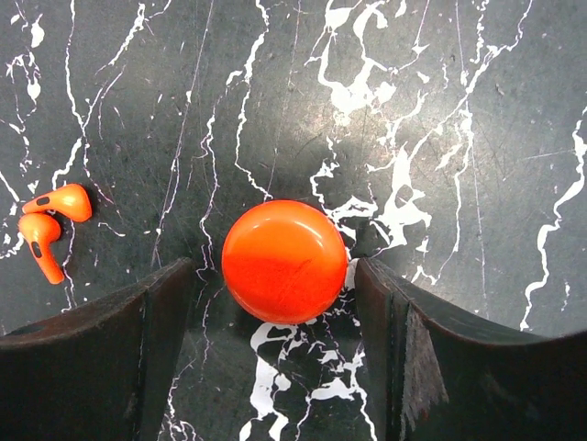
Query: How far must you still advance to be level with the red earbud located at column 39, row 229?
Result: 1.5 centimeters
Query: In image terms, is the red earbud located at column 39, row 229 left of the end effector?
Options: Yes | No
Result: Yes
